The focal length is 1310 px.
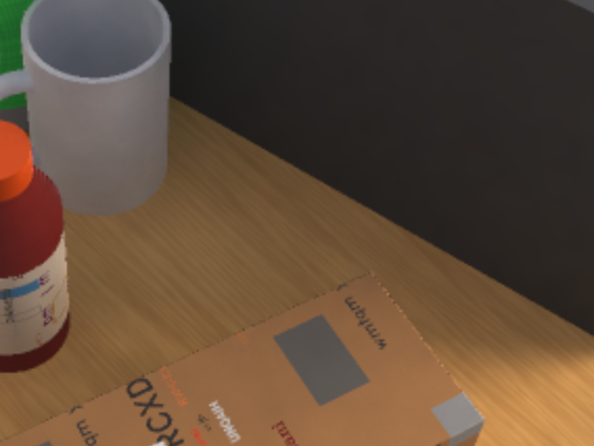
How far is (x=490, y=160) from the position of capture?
56.3 cm

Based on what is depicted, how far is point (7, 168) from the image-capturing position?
47.7cm

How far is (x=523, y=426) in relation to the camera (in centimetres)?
57.1

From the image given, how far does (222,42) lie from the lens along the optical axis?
2.010ft

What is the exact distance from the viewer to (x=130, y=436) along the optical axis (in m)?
0.470

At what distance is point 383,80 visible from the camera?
0.567 metres

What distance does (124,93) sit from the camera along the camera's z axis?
553mm

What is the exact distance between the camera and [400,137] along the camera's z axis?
586 mm

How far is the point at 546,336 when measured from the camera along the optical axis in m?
0.600
